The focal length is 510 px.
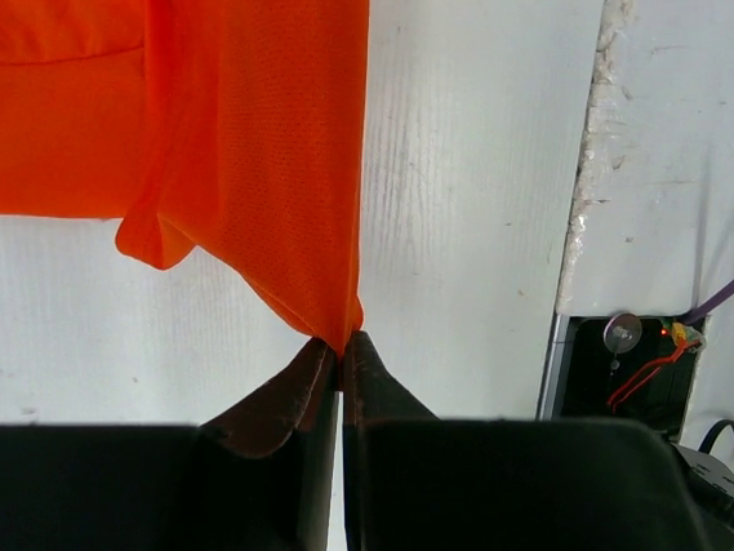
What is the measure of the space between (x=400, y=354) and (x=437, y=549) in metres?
0.30

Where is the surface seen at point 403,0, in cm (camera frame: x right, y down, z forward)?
(1.9, -14.8, 27.1)

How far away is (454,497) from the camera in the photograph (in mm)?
31

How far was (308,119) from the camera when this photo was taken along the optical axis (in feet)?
0.46

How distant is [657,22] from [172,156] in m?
0.29

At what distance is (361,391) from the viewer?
0.301 ft

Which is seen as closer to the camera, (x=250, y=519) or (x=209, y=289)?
(x=250, y=519)

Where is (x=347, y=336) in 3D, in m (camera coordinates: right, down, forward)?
(-0.005, 0.016, 0.135)

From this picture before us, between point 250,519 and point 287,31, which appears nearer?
point 250,519

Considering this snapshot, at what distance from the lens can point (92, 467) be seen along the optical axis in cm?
3.2

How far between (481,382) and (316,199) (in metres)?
0.24

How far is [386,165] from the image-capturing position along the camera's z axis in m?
0.29

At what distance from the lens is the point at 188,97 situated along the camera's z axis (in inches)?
9.65

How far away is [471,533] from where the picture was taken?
0.097 feet

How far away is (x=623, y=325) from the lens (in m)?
0.36

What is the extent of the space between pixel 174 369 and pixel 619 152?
307mm

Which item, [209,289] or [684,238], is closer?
[209,289]

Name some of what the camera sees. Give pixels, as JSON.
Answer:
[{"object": "t-shirt", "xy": [258, 134]}]
